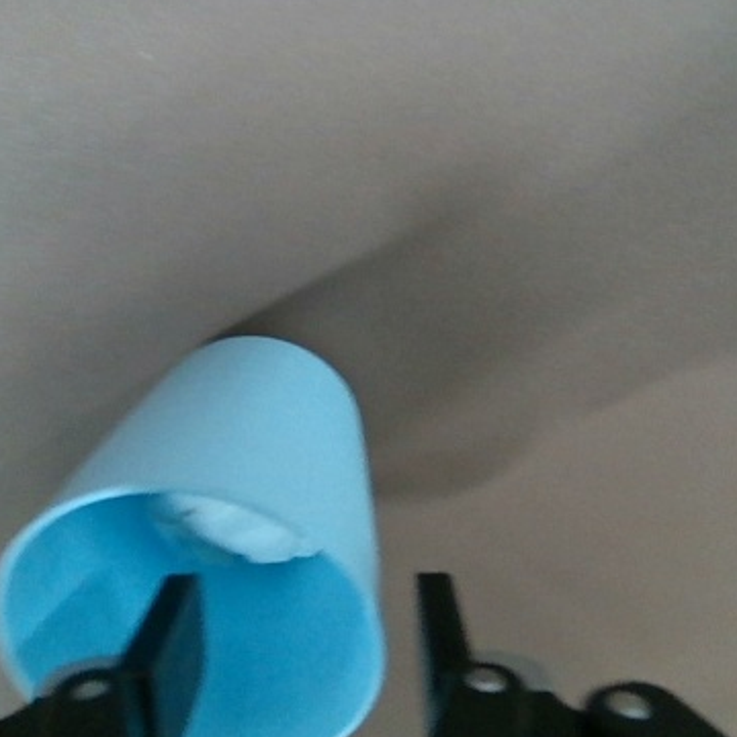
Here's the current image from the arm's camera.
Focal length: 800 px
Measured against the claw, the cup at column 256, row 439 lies left.
